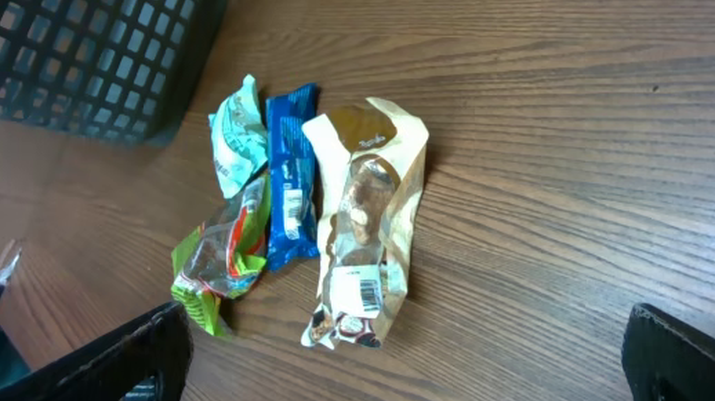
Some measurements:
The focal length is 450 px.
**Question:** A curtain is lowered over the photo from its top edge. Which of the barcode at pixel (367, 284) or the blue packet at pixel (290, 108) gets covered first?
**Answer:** the blue packet

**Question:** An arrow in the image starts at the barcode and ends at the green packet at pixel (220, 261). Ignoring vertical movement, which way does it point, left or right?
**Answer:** left

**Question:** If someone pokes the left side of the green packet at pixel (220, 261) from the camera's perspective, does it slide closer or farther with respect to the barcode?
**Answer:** closer

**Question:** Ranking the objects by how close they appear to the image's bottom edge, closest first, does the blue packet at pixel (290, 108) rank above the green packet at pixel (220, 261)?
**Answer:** no

